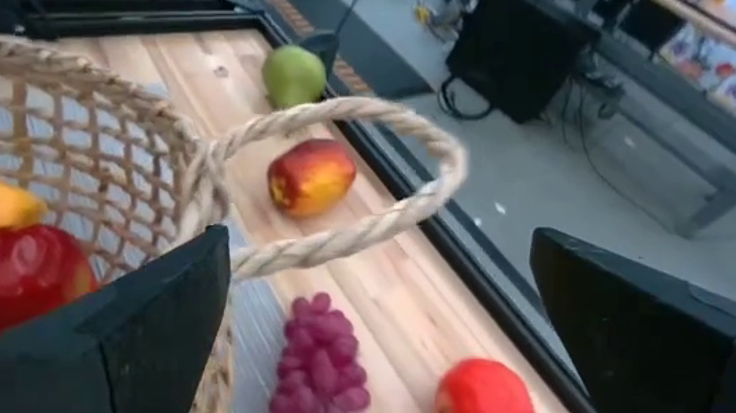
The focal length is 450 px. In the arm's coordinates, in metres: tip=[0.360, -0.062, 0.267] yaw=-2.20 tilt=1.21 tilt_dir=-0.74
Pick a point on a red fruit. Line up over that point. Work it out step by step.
Red fruit: at (20, 270)
Spot straight below the gripper: below the image
Error right in the image ≈ -0.150 m
Error up in the image ≈ 0.077 m
Image right, in the arm's axes = (cos(yaw), sin(yaw)) = (cos(-2.20), sin(-2.20)) = (-0.589, -0.808)
Image up, in the arm's axes = (-sin(yaw), cos(yaw)) = (0.808, -0.589)
Move = error right × image right + error up × image up = -0.150 × (-0.589, -0.808) + 0.077 × (0.808, -0.589) = (0.151, 0.076) m
Goal = tip + move = (0.360, -0.062) + (0.151, 0.076) = (0.511, 0.014) m
Distance to move = √(0.151² + 0.076²) = 0.169 m
Lined up before the move (within 0.02 m)? 0.169 ≥ 0.02, so no
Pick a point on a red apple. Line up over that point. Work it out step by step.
Red apple: at (313, 170)
Spot straight below the gripper: below the image
Error right in the image ≈ 0.017 m
Error up in the image ≈ 0.251 m
Image right, in the arm's axes = (cos(yaw), sin(yaw)) = (cos(-2.20), sin(-2.20)) = (-0.589, -0.808)
Image up, in the arm's axes = (-sin(yaw), cos(yaw)) = (0.808, -0.589)
Move = error right × image right + error up × image up = 0.017 × (-0.589, -0.808) + 0.251 × (0.808, -0.589) = (0.193, -0.162) m
Goal = tip + move = (0.360, -0.062) + (0.193, -0.162) = (0.553, -0.224) m
Distance to move = √(0.193² + (-0.162)²) = 0.252 m
Lined up before the move (within 0.02 m)? 0.252 ≥ 0.02, so no
